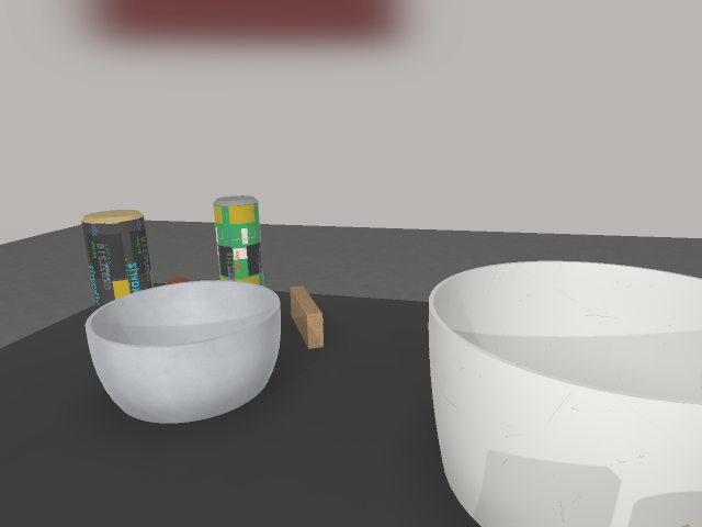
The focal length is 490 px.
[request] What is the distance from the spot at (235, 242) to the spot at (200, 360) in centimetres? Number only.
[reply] 24.8
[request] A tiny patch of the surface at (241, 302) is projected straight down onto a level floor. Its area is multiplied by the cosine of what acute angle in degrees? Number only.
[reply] 87
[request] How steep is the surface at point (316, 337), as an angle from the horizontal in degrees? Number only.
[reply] 90
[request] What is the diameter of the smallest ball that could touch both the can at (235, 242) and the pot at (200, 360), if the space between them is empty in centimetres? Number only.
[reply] 9.6
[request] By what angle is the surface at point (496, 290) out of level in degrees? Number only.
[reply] 87
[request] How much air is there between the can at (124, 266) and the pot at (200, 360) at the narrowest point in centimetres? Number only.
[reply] 11.4
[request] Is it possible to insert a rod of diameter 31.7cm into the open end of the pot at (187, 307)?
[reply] No
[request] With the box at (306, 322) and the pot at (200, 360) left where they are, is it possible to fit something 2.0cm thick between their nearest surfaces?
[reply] Yes
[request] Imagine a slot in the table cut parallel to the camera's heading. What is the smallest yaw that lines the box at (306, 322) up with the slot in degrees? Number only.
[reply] 17
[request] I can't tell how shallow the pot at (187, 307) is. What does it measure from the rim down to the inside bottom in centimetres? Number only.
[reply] 6.6
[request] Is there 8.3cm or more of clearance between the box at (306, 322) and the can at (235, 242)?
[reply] No
